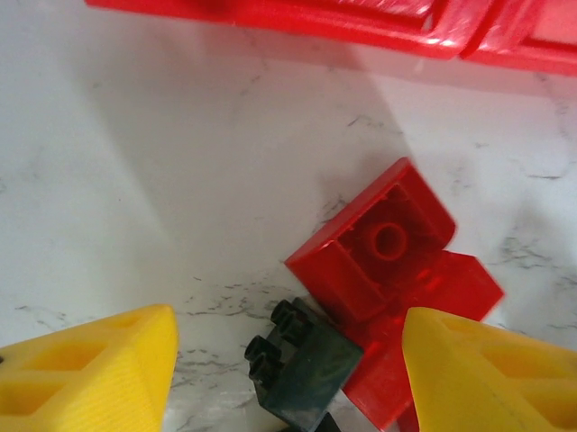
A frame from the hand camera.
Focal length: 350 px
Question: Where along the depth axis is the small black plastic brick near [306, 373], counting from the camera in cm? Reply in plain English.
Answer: Somewhere near 10.7 centimetres.

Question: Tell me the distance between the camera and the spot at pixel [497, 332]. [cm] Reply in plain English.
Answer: Around 7.6 centimetres.

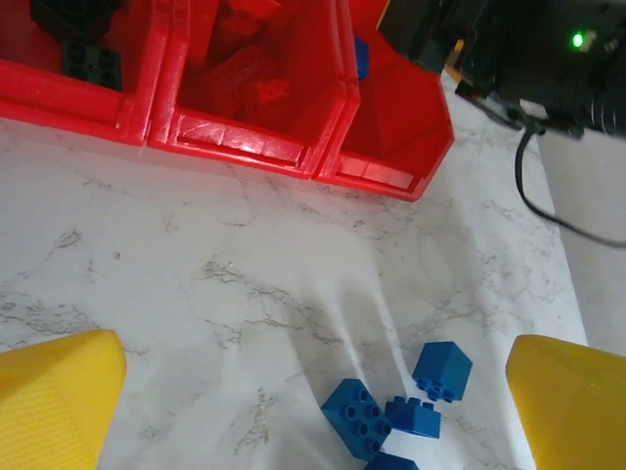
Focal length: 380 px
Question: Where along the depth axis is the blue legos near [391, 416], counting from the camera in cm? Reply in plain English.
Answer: Somewhere near 30.3 centimetres.

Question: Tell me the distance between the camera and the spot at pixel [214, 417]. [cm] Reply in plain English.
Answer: Around 23.7 centimetres.

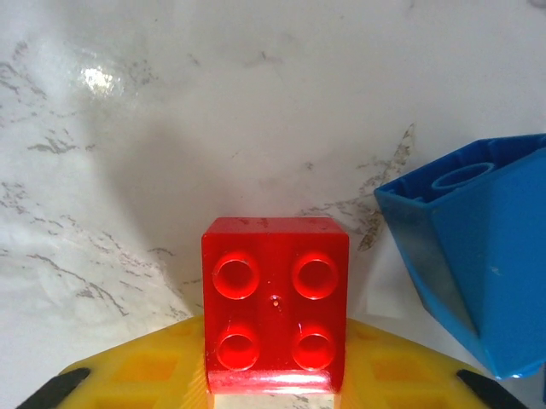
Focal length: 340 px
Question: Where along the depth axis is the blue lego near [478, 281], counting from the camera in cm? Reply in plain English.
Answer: Somewhere near 6.1 centimetres.

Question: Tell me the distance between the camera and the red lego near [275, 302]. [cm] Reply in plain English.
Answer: Around 7.3 centimetres.

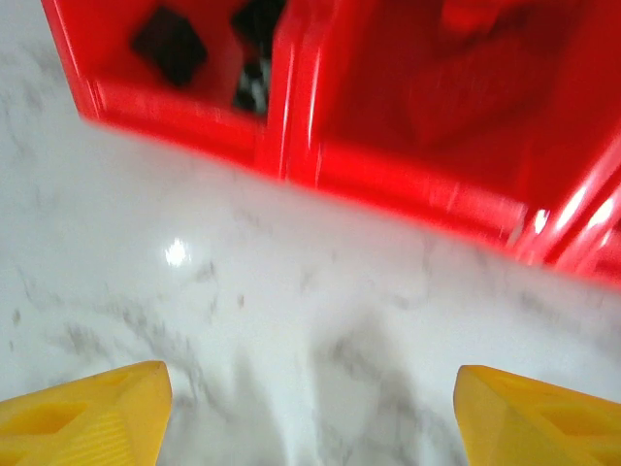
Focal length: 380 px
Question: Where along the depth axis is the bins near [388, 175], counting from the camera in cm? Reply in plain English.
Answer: Somewhere near 16.6 centimetres.

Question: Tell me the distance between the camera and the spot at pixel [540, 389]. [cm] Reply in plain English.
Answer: Around 7.5 centimetres.

